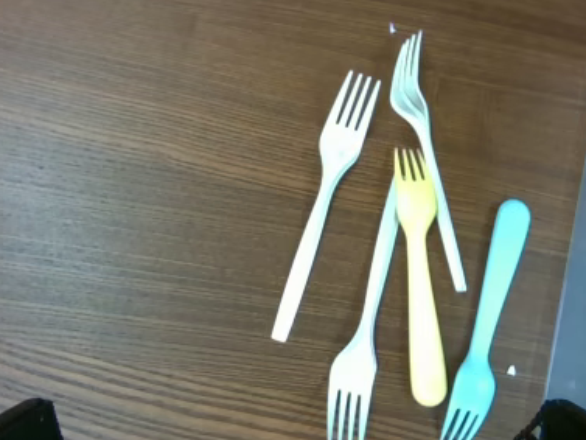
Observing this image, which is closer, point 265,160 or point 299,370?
point 299,370

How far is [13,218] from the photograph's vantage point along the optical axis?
30.1cm

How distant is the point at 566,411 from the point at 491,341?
0.767ft

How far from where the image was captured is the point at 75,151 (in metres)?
0.310

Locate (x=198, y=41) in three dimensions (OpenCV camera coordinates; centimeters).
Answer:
(-6.0, -11.4, 32.8)

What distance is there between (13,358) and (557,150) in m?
0.359

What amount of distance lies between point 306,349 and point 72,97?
8.30 inches

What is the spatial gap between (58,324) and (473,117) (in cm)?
28.7

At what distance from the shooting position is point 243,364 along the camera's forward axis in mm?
293

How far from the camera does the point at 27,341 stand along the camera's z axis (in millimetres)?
288

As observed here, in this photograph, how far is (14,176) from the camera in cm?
30.5

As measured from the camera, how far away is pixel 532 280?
1.027 feet

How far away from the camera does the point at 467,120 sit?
0.330m

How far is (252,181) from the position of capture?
1.028 ft

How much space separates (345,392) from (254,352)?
5.9 centimetres

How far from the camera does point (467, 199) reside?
320 millimetres

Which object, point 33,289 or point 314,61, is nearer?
point 33,289

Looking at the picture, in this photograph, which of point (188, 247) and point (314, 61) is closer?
point (188, 247)

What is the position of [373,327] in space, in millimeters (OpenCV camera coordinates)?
(48, 64, 298)

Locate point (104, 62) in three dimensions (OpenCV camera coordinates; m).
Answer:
(-0.118, -0.098, 0.322)

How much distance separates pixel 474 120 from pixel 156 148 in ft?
0.671
